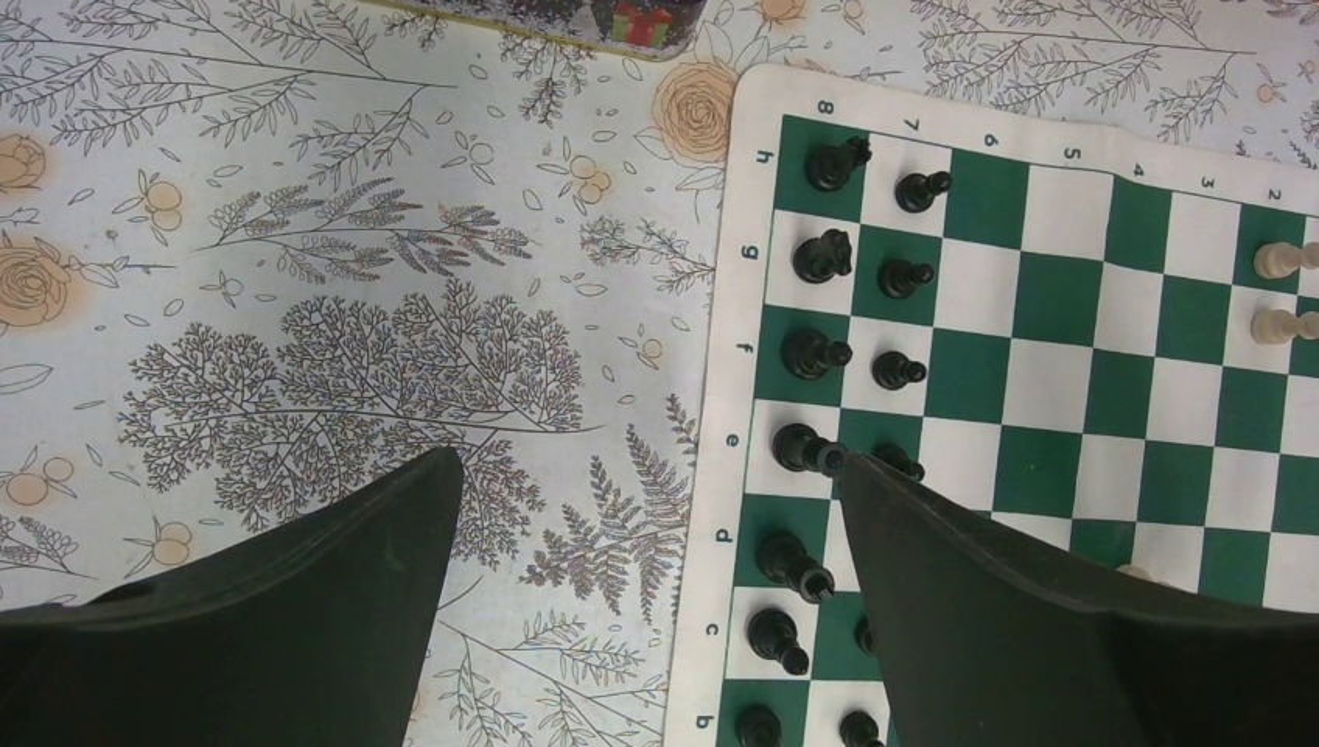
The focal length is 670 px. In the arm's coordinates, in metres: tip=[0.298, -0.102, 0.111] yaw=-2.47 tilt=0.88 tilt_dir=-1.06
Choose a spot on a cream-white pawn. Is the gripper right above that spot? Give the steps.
Cream-white pawn: pixel (1279, 257)
Spot straight below the gripper: (604, 429)
Error right in the image: about 0.297 m
Error up in the image: about 0.072 m
Image right, in the arm's axes = (cos(yaw), sin(yaw)) = (cos(-2.47), sin(-2.47)) = (-0.783, -0.622)
Image up, in the arm's axes = (-sin(yaw), cos(yaw)) = (0.622, -0.783)
Move = error right * image right + error up * image up = 0.297 * (-0.783, -0.622) + 0.072 * (0.622, -0.783) = (-0.188, -0.241) m
Goal = tip + move = (0.298, -0.102) + (-0.188, -0.241) = (0.110, -0.343) m
Distance to move = sqrt((-0.188)^2 + (-0.241)^2) = 0.306 m
Lined up (within 0.02 m)? 0.306 >= 0.02, so no
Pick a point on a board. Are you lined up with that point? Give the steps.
Board: pixel (1102, 420)
Spot straight below the gripper: (604, 429)
Error right in the image: about 0.217 m
Error up in the image: about 0.000 m
Image right, in the arm's axes = (cos(yaw), sin(yaw)) = (cos(-2.47), sin(-2.47)) = (-0.783, -0.622)
Image up, in the arm's axes = (-sin(yaw), cos(yaw)) = (0.622, -0.783)
Move = error right * image right + error up * image up = 0.217 * (-0.783, -0.622) + 0.000 * (0.622, -0.783) = (-0.170, -0.135) m
Goal = tip + move = (0.298, -0.102) + (-0.170, -0.135) = (0.128, -0.237) m
Distance to move = sqrt((-0.170)^2 + (-0.135)^2) = 0.217 m
Lined up (within 0.02 m)? 0.217 >= 0.02, so no
